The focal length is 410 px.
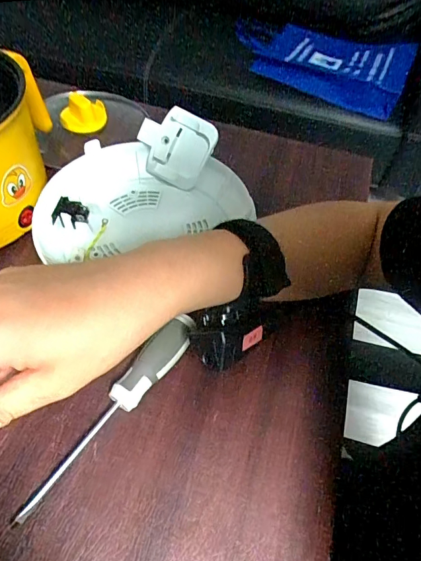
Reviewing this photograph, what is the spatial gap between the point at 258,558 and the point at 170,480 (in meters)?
0.076

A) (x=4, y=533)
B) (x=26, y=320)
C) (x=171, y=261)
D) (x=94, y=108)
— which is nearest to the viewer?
(x=26, y=320)

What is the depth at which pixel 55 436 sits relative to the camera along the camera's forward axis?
0.301 meters

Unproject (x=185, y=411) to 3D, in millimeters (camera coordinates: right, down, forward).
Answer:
(-20, 102, 317)

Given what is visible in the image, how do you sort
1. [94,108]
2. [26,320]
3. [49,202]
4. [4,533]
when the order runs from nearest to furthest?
[26,320]
[4,533]
[49,202]
[94,108]

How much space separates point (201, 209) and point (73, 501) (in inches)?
11.80

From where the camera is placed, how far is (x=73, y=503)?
0.278 metres

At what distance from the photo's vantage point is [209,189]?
0.457 metres

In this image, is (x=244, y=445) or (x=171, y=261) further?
(x=244, y=445)

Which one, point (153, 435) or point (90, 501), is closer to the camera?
point (90, 501)

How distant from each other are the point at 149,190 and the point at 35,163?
0.385 ft

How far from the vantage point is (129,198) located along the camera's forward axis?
44.6 cm

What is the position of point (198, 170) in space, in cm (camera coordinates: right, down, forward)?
(-1.3, -12.2, 45.8)

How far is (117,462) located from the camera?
0.969 feet

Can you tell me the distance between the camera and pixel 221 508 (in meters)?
0.282

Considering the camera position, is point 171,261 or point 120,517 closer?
point 171,261

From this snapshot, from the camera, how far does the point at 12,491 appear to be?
0.918 feet

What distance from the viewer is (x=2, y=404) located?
0.201 metres

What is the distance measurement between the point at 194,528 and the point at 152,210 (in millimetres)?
303

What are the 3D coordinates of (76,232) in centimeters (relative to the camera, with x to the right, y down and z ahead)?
(-13.1, -4.7, 40.5)

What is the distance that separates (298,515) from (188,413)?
0.344 feet

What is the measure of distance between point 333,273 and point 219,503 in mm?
206

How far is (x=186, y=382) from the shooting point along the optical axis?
12.73 inches
